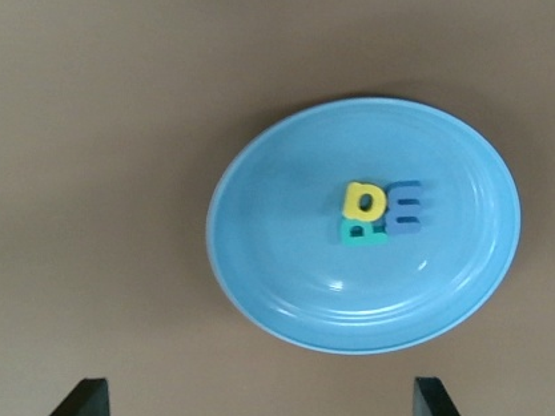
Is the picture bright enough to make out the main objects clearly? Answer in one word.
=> Yes
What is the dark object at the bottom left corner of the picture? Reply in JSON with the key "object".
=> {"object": "gripper finger"}
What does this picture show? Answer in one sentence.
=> A blue plate holding yellow, green and blue letter-shaped pieces sits on a plain brown surface, with two dark gripper tips at the bottom edge.
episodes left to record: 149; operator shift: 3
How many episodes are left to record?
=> There are 149 episodes left to record.
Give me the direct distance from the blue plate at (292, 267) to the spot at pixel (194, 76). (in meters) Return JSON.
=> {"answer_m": 0.142}
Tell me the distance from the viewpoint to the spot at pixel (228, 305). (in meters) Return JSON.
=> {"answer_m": 0.382}
